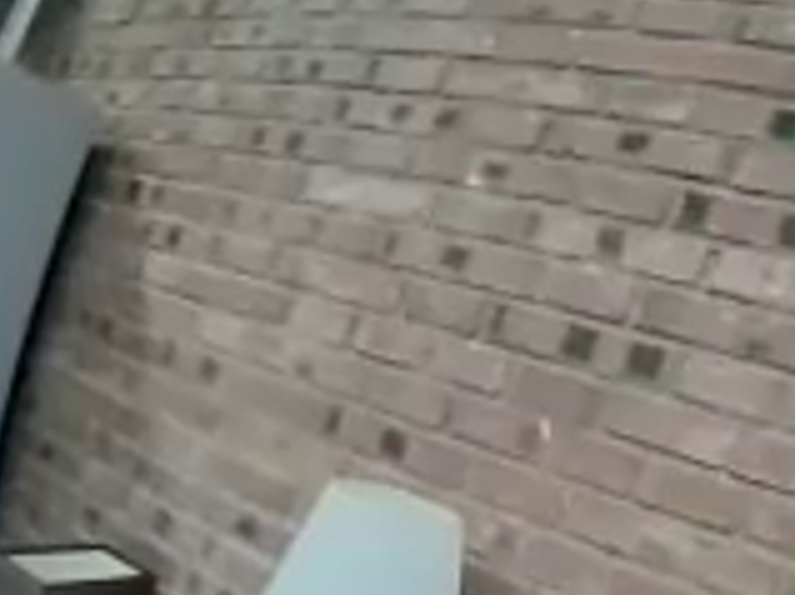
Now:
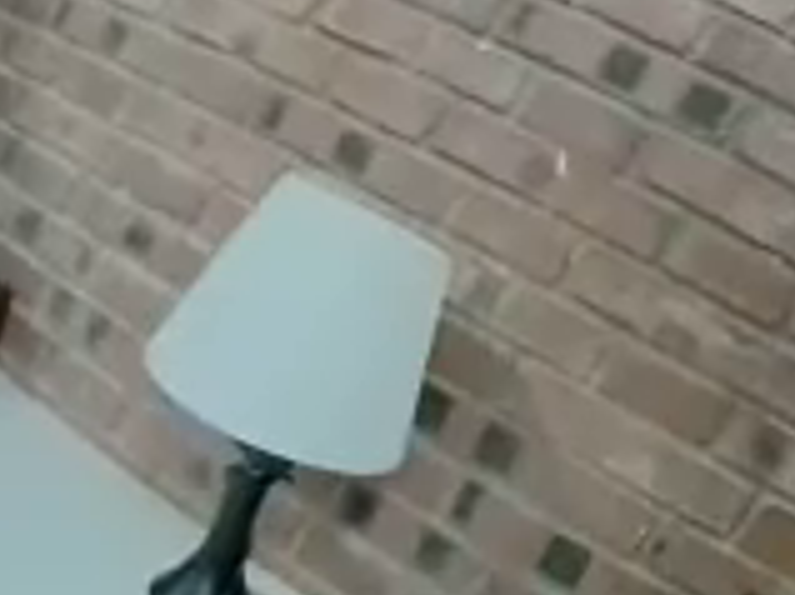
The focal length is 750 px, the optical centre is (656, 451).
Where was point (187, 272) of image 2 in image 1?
[280, 553]
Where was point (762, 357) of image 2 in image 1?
[727, 558]
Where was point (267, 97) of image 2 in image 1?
[326, 408]
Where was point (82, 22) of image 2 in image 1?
[183, 360]
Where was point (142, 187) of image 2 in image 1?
[244, 487]
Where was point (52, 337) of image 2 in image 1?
out of view
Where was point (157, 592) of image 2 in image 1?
out of view
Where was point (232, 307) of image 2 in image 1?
[301, 588]
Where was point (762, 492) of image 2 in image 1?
out of view
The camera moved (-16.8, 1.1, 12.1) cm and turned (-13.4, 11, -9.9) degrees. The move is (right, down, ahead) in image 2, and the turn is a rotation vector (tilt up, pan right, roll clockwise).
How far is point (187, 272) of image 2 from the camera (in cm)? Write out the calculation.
In image 1: (280, 553)
Lens distortion: too large to triangulate
Depth ≈ 68.2 cm
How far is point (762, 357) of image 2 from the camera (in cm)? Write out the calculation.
In image 1: (727, 558)
Lens distortion: small
Corrected for the turn = (727, 558) rotated by (13.4, -11, 9.9) degrees = (578, 380)
Parallax in x = 578 - 762 = -184 px
Pixels from centre = 578 - 656 = -78 px
Depth = (focal length · move right - pixels from centre · move ahead) / parallax = (750 · (-16.8) - (-78) · 12.1) / (-184) = (-12600 - (-943.8)) / (-184) = -11656.2 / (-184) = 63.3 cm
